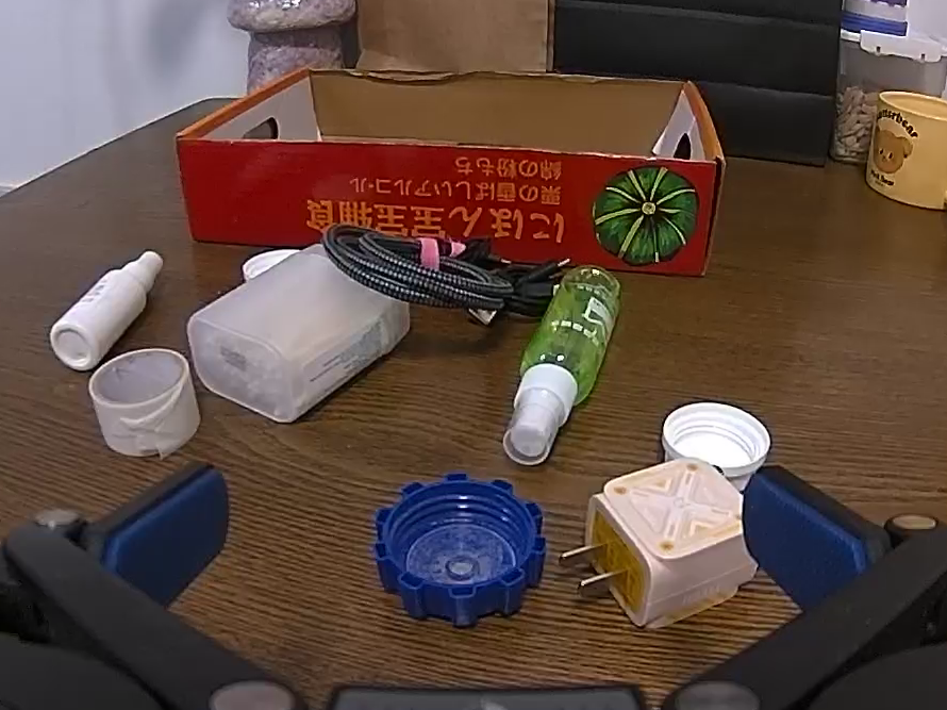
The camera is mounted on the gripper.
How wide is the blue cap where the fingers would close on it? approx. 5.2 cm
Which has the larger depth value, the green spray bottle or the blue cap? the green spray bottle
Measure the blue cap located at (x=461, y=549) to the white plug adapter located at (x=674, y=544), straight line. approx. 6.9 cm
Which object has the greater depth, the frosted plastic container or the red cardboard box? the red cardboard box
